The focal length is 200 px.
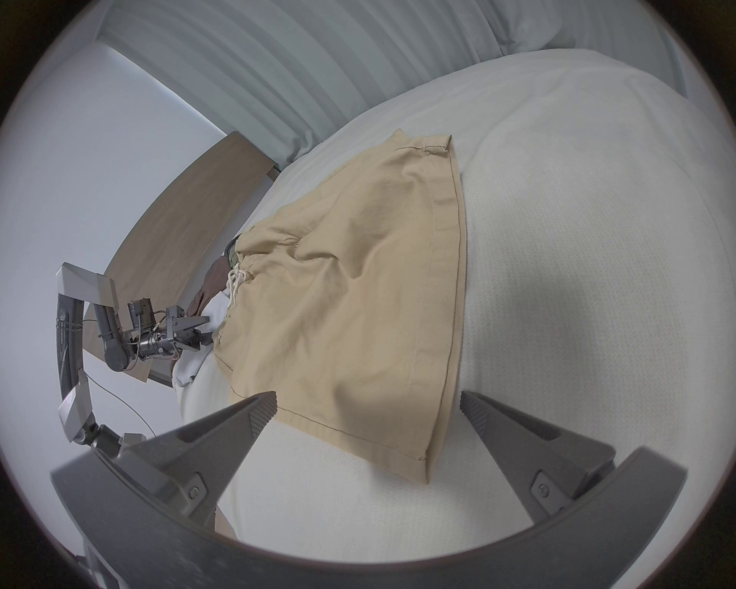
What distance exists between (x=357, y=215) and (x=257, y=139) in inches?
56.49

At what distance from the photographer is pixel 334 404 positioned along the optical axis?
13.1 cm

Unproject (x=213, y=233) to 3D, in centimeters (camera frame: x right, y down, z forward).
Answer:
(-82.6, -33.2, 87.7)

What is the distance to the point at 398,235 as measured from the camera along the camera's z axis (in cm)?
17.2

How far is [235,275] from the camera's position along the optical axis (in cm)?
38.0

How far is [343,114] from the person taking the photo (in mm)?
875

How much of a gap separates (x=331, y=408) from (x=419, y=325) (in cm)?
8.6

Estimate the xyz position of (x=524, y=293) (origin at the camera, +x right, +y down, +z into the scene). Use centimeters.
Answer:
(8.6, -0.1, 9.1)

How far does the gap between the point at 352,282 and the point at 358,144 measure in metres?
0.47

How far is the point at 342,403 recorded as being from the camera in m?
0.13

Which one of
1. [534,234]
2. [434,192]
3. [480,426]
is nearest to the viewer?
[480,426]

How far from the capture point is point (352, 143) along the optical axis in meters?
0.51

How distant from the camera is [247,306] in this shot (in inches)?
11.89

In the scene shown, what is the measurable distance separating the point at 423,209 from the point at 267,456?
26.3 centimetres

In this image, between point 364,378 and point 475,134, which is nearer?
point 364,378

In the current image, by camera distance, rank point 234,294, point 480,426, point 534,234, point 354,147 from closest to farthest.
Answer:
point 480,426 → point 534,234 → point 234,294 → point 354,147

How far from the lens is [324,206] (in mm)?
226

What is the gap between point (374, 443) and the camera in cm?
10.2

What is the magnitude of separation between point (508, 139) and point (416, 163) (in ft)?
0.38

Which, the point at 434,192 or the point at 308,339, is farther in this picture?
the point at 308,339

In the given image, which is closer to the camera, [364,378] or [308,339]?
[364,378]

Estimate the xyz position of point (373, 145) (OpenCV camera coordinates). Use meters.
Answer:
(0.014, -0.326, 0.372)

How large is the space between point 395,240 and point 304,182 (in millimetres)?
529
